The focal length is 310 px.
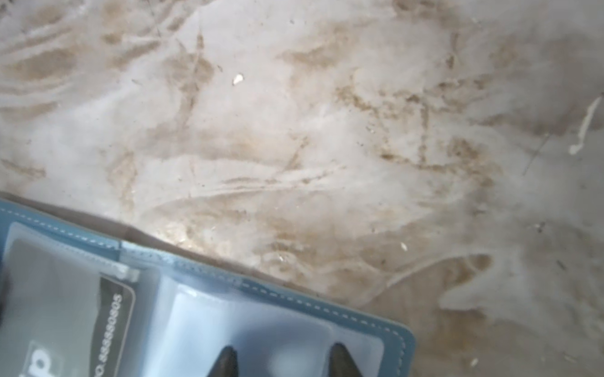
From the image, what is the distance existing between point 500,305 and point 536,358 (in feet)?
0.06

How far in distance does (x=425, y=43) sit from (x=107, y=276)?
12.9 cm

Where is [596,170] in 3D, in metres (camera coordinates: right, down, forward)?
(0.090, -0.005, 0.100)

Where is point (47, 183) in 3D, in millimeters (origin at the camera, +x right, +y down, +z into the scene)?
(-93, -2, 106)

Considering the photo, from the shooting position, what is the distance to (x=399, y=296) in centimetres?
10.2

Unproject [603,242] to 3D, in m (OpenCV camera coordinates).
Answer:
(0.092, 0.016, 0.099)

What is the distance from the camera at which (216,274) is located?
0.335ft

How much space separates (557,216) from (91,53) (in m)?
0.16

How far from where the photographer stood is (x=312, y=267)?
0.10 m

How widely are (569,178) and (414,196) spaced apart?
4.7 cm

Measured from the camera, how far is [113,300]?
0.10 metres

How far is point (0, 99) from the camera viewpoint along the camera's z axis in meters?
0.11

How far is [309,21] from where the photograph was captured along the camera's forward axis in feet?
0.34

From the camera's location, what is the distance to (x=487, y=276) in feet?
0.33

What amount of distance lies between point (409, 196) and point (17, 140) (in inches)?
5.55

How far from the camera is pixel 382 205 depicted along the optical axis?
0.10m

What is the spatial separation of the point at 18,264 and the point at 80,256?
0.084 feet

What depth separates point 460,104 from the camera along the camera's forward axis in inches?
3.98
